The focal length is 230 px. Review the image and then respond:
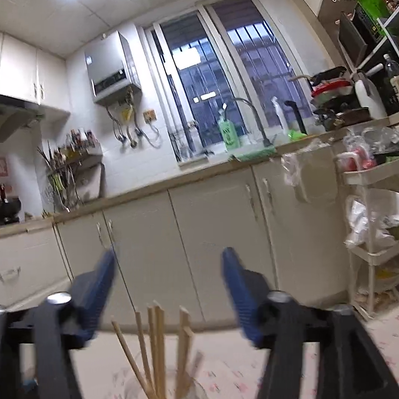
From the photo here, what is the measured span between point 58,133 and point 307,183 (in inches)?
74.92

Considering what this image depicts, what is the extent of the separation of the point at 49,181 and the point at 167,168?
98.5 centimetres

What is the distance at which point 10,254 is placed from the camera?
0.856 meters

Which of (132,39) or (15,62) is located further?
(132,39)

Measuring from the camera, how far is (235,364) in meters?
0.664

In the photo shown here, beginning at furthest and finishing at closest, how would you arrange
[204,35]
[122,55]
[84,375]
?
[204,35] → [122,55] → [84,375]

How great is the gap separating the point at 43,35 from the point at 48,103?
649 millimetres

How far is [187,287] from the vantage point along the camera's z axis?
43.44 inches

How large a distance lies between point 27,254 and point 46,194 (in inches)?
31.08

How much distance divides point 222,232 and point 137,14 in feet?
6.196

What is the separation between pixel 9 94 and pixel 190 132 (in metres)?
1.323

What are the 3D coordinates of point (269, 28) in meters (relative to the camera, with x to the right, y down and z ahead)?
(0.642, -1.414, 1.476)

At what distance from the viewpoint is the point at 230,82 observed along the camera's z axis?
155.1 cm

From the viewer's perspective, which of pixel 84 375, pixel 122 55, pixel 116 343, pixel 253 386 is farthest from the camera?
pixel 122 55

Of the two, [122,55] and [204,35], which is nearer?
[122,55]

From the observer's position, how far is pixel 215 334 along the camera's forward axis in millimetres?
951

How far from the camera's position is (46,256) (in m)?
1.115

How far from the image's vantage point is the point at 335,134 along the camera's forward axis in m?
0.766

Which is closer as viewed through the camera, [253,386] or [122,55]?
[253,386]

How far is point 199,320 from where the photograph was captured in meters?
1.077

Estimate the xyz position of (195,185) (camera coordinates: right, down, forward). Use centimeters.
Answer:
(-1.8, -6.3, 100.6)

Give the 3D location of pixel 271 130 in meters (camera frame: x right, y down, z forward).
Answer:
(0.501, -0.464, 1.472)

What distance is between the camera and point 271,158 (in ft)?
2.842
